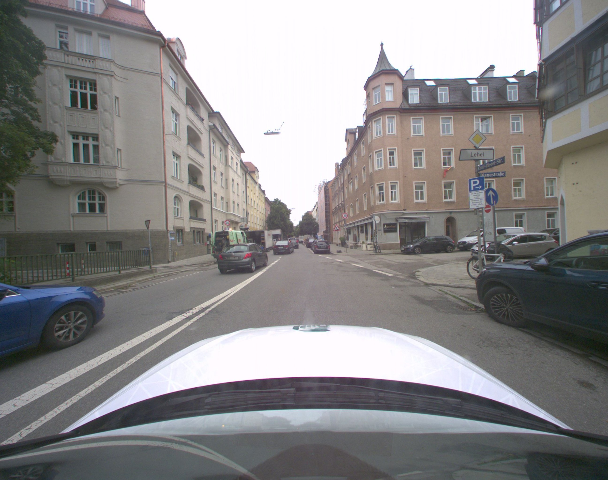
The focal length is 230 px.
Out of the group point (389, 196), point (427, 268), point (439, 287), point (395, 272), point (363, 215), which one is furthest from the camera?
point (363, 215)

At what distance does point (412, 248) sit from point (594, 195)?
37.9 feet

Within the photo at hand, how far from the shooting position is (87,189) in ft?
56.5

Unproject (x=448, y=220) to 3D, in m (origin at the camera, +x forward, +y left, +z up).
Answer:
(25.70, -15.88, 2.06)

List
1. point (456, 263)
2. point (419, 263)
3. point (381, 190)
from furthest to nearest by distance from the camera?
point (381, 190), point (419, 263), point (456, 263)

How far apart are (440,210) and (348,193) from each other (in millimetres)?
16828

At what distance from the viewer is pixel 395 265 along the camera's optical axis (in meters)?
12.1

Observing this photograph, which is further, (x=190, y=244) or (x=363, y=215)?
(x=363, y=215)

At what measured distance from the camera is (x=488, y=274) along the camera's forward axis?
4278mm

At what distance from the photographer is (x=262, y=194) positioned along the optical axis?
230ft

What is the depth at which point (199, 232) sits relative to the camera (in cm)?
2530

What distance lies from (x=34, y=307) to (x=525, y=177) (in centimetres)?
3379

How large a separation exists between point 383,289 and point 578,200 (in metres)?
6.78

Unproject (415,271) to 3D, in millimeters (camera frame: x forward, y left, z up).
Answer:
(10219, -4830, -1457)

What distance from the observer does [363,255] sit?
758 inches

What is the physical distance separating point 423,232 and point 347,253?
327 inches

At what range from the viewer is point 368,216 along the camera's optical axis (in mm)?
26908

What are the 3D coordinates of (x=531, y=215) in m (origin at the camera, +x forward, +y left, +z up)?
(23.42, -22.99, 2.34)

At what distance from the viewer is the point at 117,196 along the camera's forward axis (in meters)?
17.7

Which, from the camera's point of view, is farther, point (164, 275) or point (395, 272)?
point (164, 275)

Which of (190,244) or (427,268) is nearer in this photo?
(427,268)

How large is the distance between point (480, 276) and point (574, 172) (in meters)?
6.46

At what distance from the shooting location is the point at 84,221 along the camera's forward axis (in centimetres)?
1693
